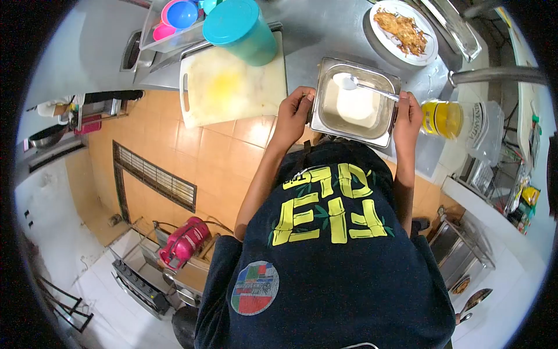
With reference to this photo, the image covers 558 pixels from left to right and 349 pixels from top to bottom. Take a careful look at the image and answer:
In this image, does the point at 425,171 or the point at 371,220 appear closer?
the point at 371,220

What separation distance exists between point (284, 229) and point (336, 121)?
292 mm

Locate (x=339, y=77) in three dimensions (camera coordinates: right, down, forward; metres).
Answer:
(0.109, -0.212, 0.328)

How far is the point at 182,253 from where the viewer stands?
1.282 metres

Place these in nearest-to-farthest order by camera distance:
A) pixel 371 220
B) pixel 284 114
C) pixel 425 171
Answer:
1. pixel 371 220
2. pixel 284 114
3. pixel 425 171

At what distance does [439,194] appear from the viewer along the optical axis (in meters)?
1.208

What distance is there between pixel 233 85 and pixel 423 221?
1762 millimetres

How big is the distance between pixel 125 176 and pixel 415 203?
332.8 centimetres

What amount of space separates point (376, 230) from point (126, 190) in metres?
2.712

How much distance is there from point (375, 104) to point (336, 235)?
33.2 centimetres

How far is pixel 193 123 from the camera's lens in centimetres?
47.5

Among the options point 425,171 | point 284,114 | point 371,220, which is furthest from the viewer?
point 425,171

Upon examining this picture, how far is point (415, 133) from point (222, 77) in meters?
0.497

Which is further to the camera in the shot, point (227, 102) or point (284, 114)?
point (227, 102)

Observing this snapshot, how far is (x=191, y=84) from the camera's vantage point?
437 mm

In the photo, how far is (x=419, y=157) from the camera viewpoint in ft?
1.364

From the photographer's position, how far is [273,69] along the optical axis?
40.1 cm

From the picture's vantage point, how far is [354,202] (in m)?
0.266

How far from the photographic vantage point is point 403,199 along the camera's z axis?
31.4cm

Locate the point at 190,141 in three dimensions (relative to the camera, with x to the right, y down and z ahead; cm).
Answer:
(-88.0, -31.5, 141.3)

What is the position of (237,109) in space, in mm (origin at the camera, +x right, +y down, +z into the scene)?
(-138, -183, 448)

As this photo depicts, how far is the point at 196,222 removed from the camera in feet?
5.099
